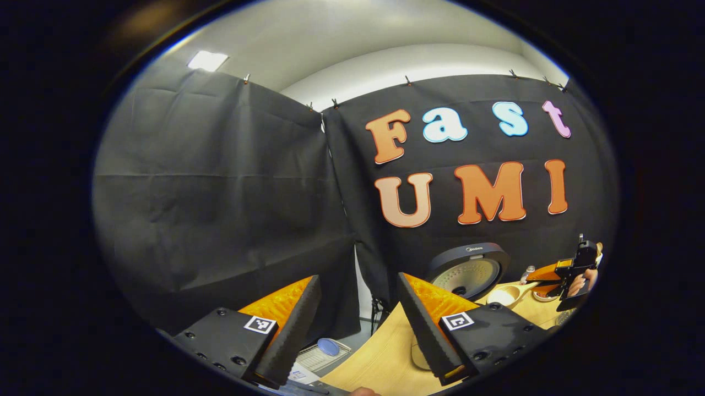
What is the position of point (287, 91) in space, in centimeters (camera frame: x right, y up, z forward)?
(-78.1, 146.8, 161.1)

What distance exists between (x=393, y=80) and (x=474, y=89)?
58.9 cm

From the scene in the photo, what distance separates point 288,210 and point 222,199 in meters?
0.310

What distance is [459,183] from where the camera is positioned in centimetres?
72.1

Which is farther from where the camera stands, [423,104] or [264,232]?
[423,104]

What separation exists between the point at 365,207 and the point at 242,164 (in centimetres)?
77.2

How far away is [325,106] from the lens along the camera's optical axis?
125.9 cm

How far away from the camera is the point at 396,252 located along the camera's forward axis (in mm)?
1006

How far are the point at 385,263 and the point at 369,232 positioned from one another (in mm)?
275

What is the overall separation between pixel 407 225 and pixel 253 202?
2.503ft

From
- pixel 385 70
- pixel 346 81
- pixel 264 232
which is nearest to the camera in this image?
pixel 264 232

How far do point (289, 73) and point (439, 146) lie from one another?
1.779m

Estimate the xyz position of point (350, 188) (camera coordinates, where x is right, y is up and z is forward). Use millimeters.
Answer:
(-14, 76, 1122)

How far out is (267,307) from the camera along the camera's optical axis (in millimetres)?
82

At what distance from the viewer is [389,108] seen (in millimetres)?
950

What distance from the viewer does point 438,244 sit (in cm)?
81.9

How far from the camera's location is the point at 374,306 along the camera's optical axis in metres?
1.101

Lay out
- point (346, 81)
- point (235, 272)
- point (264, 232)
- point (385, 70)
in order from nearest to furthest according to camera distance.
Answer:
point (235, 272) < point (264, 232) < point (385, 70) < point (346, 81)

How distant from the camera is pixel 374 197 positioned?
3.524 feet

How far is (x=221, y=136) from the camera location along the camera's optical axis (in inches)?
18.76

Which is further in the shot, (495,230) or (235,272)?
(495,230)

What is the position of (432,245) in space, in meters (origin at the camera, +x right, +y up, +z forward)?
(0.426, -0.277, 0.842)

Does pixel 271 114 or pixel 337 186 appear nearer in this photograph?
pixel 271 114
